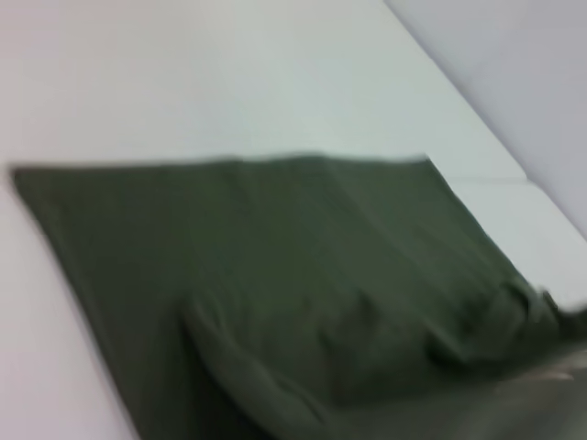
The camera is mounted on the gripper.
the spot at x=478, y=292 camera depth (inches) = 22.5
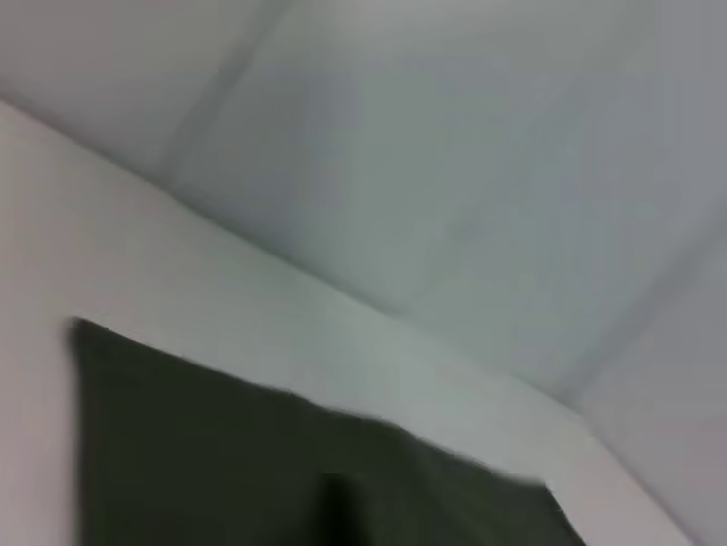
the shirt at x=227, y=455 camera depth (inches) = 17.0
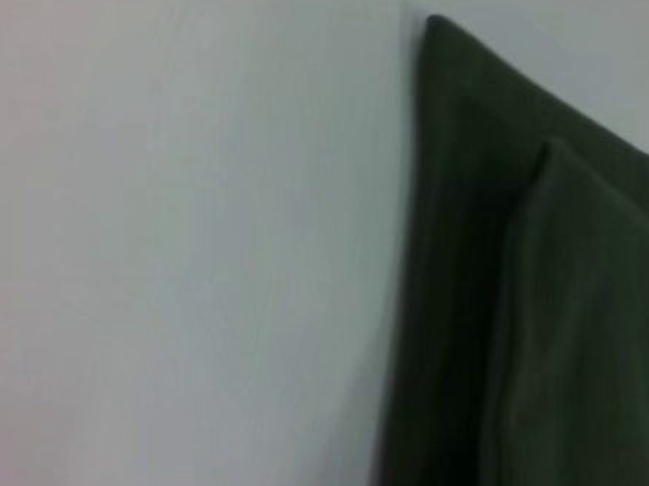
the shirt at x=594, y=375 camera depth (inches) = 11.0
